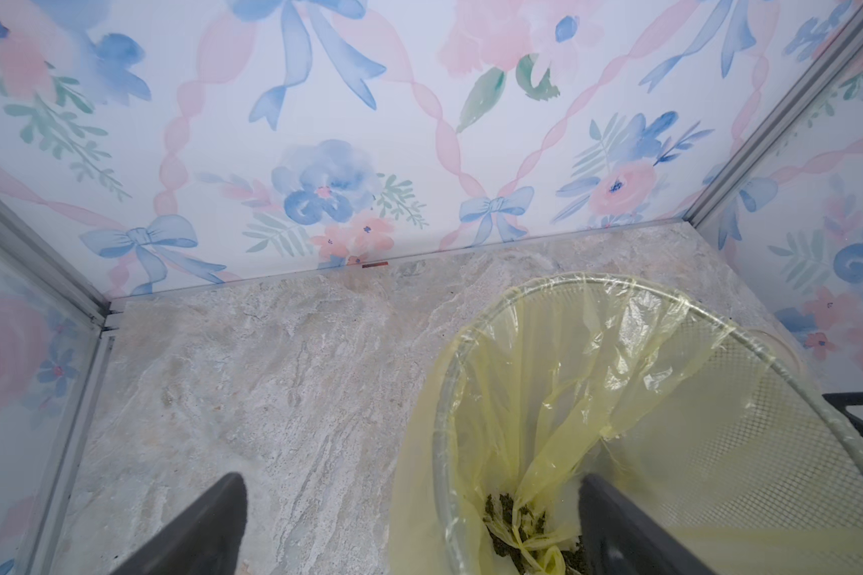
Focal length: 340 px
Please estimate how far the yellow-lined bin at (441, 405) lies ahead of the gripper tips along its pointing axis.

9.2 cm along the approach axis.

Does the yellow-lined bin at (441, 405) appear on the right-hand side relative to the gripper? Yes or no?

Yes.

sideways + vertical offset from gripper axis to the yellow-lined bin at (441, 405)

Go 1.3 cm right and 6.0 cm down.

